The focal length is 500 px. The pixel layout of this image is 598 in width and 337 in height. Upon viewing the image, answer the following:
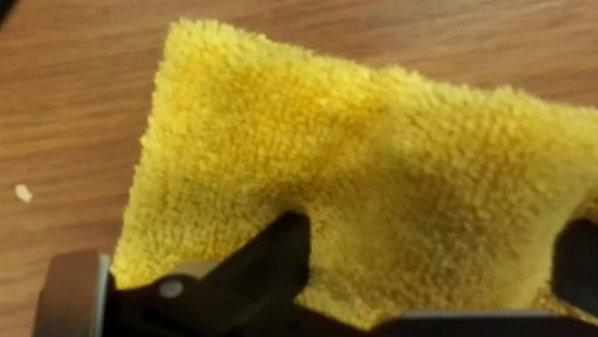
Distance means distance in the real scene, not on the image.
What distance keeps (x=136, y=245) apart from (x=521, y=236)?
0.350 ft

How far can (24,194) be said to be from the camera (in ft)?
0.573

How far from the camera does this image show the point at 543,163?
117 millimetres

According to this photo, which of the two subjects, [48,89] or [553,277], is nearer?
[553,277]

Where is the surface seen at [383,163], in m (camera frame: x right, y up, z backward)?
(0.022, 0.001, -0.130)

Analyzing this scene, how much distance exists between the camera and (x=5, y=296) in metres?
0.183

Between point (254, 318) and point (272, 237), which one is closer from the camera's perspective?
point (254, 318)

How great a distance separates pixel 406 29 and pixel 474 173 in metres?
0.053

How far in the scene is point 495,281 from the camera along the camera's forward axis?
5.13 inches

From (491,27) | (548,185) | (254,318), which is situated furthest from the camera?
(491,27)

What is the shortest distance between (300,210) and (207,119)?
3.6cm

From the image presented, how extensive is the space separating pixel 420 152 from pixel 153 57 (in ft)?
0.298

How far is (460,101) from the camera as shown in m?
0.121

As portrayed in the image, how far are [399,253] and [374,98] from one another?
42mm

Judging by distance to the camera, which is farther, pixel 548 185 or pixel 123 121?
pixel 123 121

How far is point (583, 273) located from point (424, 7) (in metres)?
0.086

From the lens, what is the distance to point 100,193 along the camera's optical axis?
17.1 centimetres

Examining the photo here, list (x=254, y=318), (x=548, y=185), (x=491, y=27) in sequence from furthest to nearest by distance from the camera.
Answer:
1. (x=491, y=27)
2. (x=548, y=185)
3. (x=254, y=318)

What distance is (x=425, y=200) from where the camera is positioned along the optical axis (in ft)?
0.420

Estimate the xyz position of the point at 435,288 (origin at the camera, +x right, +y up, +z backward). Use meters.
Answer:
(0.037, -0.032, -0.134)

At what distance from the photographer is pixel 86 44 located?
163 mm

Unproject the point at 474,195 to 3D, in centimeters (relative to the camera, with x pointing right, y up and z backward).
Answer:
(4.4, -0.7, -12.3)

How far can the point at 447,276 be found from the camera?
132 millimetres
